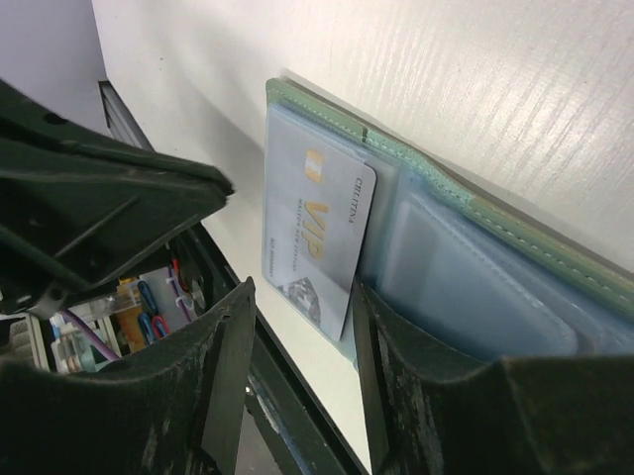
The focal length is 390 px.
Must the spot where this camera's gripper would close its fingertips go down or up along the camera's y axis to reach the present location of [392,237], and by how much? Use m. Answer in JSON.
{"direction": "up", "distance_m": 0.020}

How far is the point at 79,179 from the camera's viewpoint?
154 mm

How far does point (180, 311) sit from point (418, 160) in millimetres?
488

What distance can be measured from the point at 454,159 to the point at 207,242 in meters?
0.26

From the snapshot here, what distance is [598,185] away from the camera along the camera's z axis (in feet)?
0.25

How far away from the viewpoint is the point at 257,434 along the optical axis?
1.216 feet

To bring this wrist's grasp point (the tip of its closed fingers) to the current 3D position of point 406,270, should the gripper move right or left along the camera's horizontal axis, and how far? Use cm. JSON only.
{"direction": "right", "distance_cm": 3.3}

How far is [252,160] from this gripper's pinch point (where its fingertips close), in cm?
8.9

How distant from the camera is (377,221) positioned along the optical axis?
0.13 meters

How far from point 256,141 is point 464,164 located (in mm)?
122

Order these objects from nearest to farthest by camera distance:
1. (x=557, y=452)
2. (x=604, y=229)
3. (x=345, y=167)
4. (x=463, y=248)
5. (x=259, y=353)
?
(x=557, y=452) → (x=604, y=229) → (x=463, y=248) → (x=345, y=167) → (x=259, y=353)

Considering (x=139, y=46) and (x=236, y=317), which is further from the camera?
(x=139, y=46)

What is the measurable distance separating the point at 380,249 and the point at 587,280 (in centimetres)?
6.1

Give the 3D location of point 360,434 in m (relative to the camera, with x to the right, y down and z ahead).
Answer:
(0.020, 0.099, 0.196)

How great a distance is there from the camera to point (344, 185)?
0.13 meters

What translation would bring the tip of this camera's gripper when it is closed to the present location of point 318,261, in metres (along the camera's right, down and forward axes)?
(0.006, -0.011, 0.011)

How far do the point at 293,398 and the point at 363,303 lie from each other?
0.17 meters

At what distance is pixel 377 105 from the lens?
0.12 m

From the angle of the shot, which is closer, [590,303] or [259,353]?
[590,303]

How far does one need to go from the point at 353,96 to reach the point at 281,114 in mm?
30

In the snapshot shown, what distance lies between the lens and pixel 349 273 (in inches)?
5.80

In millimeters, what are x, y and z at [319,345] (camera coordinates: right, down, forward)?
(0, 56, 204)

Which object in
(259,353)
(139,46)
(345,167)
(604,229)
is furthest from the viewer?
(139,46)

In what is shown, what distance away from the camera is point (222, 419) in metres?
0.10

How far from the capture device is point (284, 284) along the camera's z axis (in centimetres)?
18.9

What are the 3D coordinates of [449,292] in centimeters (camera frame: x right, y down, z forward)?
(3.6, 1.5, 10.7)

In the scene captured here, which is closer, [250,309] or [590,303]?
[590,303]
